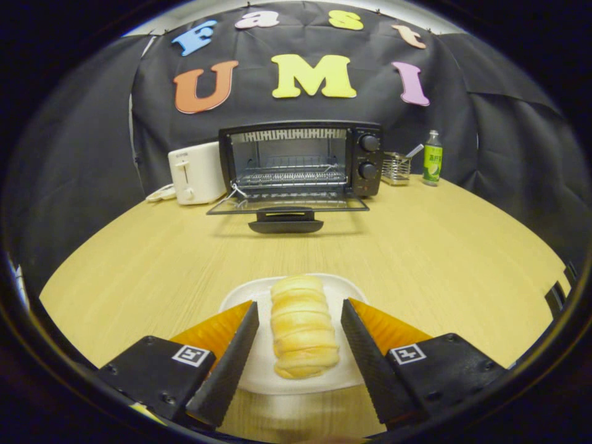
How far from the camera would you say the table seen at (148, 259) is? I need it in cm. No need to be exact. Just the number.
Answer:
27
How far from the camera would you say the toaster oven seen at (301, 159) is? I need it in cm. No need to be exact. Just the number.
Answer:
59
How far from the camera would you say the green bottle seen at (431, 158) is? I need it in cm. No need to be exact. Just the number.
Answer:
49
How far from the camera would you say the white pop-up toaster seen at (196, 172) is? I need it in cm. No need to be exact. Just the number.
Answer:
41
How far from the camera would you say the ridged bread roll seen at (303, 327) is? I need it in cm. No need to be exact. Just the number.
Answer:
12
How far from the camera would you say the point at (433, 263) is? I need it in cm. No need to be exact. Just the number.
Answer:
22
